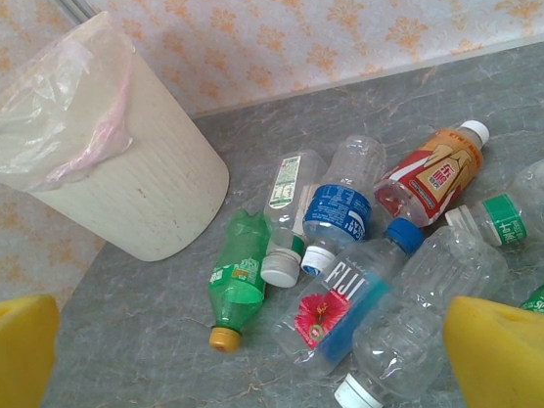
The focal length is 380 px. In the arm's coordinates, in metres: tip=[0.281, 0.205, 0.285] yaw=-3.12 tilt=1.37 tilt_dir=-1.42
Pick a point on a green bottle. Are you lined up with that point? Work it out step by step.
Green bottle: at (235, 284)
Spot straight below the gripper: below the image
Gap right in the image ~ -0.157 m
Gap up in the image ~ 0.184 m
Image right, in the arm's axes = (cos(yaw), sin(yaw)) = (cos(-3.12), sin(-3.12)) = (-1.000, -0.022)
Image up, in the arm's axes = (-sin(yaw), cos(yaw)) = (0.022, -1.000)
Move = gap right * image right + gap up * image up = -0.157 * (-1.000, -0.022) + 0.184 * (0.022, -1.000) = (0.161, -0.181) m
Goal = tip + move = (0.281, 0.205) + (0.161, -0.181) = (0.442, 0.024) m
Length of the move = sqrt(0.161**2 + (-0.181)**2) = 0.242 m
Lined up (within 0.02 m)? 0.242 >= 0.02, so no
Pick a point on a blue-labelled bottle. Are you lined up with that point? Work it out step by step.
Blue-labelled bottle: at (338, 215)
Spot straight below the gripper: below the image
Gap right in the image ~ -0.031 m
Gap up in the image ~ 0.214 m
Image right, in the arm's axes = (cos(yaw), sin(yaw)) = (cos(-3.12), sin(-3.12)) = (-1.000, -0.022)
Image up, in the arm's axes = (-sin(yaw), cos(yaw)) = (0.022, -1.000)
Move = gap right * image right + gap up * image up = -0.031 * (-1.000, -0.022) + 0.214 * (0.022, -1.000) = (0.036, -0.213) m
Goal = tip + move = (0.281, 0.205) + (0.036, -0.213) = (0.317, -0.008) m
Length of the move = sqrt(0.036**2 + (-0.213)**2) = 0.216 m
Lined up (within 0.02 m)? 0.216 >= 0.02, so no
